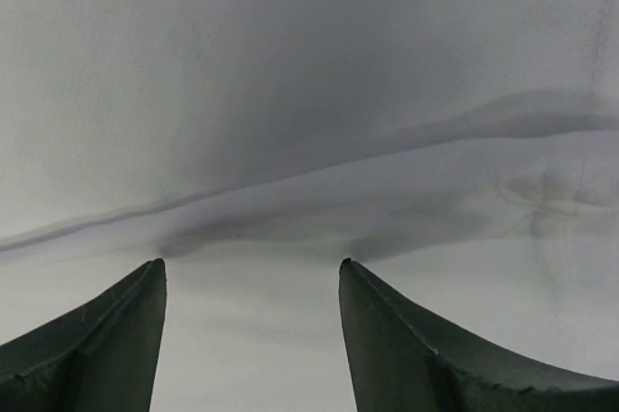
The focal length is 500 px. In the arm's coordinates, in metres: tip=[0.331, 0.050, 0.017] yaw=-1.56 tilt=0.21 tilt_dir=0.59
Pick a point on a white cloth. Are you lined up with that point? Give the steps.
White cloth: at (255, 92)
Spot straight below the gripper: (255, 246)
Gap right in the picture ≈ 0.001 m
Gap up in the picture ≈ 0.055 m
Picture right, in the arm's axes = (cos(yaw), sin(yaw)) = (cos(-1.56), sin(-1.56)) = (0.011, -1.000)
Picture up, in the arm's axes = (-sin(yaw), cos(yaw)) = (1.000, 0.011)
Move = gap right * picture right + gap up * picture up = 0.001 * (0.011, -1.000) + 0.055 * (1.000, 0.011) = (0.055, 0.000) m
Goal = tip + move = (0.331, 0.050) + (0.055, 0.000) = (0.386, 0.050) m
Length of the move = sqrt(0.055^2 + 0.000^2) = 0.055 m
Lined up (within 0.02 m)? 0.055 >= 0.02, so no
